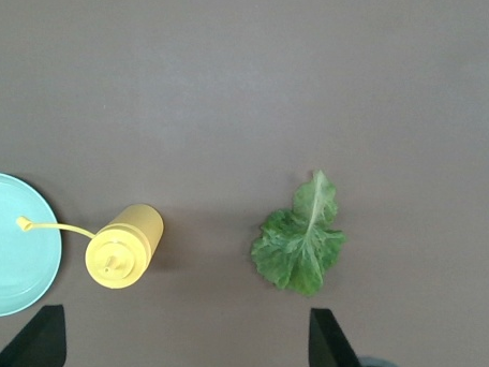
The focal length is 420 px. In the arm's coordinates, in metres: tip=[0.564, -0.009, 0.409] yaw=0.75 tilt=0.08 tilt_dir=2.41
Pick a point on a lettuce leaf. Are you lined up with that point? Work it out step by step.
Lettuce leaf: at (296, 248)
Going straight down, the gripper lands at: (211, 199)
Gap right in the picture ≈ 0.114 m
Gap up in the picture ≈ -0.067 m
Picture right, in the arm's axes = (cos(yaw), sin(yaw)) = (cos(0.75), sin(0.75)) = (0.732, 0.682)
Picture up, in the arm's axes = (-sin(yaw), cos(yaw)) = (-0.682, 0.732)
Move = gap right × picture right + gap up × picture up = 0.114 × (0.732, 0.682) + (-0.067) × (-0.682, 0.732) = (0.129, 0.029) m
Target = tip + move = (0.564, -0.009) + (0.129, 0.029) = (0.693, 0.020) m
Length of the move = √(0.129² + 0.029²) = 0.132 m
Lined up (within 0.02 m)? 0.132 ≥ 0.02, so no
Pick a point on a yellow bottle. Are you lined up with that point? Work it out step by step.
Yellow bottle: at (120, 251)
Going straight down, the gripper lands at: (211, 199)
Gap right in the picture ≈ -0.087 m
Gap up in the picture ≈ -0.031 m
Picture right, in the arm's axes = (cos(yaw), sin(yaw)) = (cos(0.75), sin(0.75)) = (0.732, 0.682)
Picture up, in the arm's axes = (-sin(yaw), cos(yaw)) = (-0.682, 0.732)
Move = gap right × picture right + gap up × picture up = -0.087 × (0.732, 0.682) + (-0.031) × (-0.682, 0.732) = (-0.043, -0.082) m
Target = tip + move = (0.564, -0.009) + (-0.043, -0.082) = (0.521, -0.091) m
Length of the move = √((-0.043)² + (-0.082)²) = 0.093 m
Lined up (within 0.02 m)? 0.093 ≥ 0.02, so no
